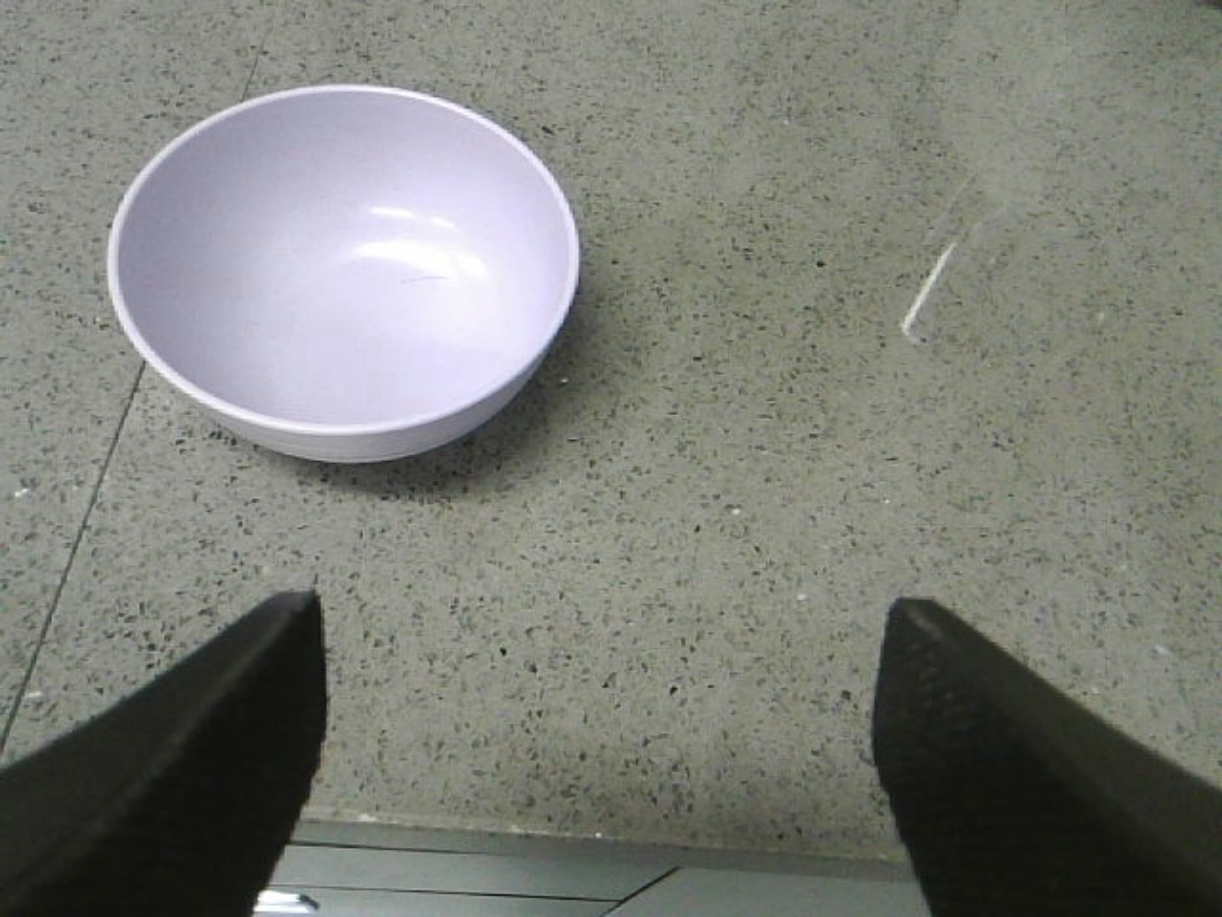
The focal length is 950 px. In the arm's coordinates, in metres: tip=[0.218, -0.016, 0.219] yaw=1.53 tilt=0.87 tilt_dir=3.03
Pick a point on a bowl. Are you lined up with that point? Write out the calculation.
Bowl: at (340, 266)
Going straight down, the gripper lands at: (539, 814)
Offset right in the image ~ -0.077 m
Offset up in the image ~ 0.172 m
Image right, in the arm's axes = (cos(yaw), sin(yaw)) = (cos(1.53), sin(1.53)) = (0.041, 0.999)
Image up, in the arm's axes = (-sin(yaw), cos(yaw)) = (-0.999, 0.041)
Move = offset right * image right + offset up * image up = -0.077 * (0.041, 0.999) + 0.172 * (-0.999, 0.041) = (-0.175, -0.070) m
Target = tip + move = (0.218, -0.016) + (-0.175, -0.070) = (0.043, -0.086) m
Length of the move = sqrt((-0.175)**2 + (-0.070)**2) = 0.188 m
Lined up (within 0.02 m)? 0.188 >= 0.02, so no
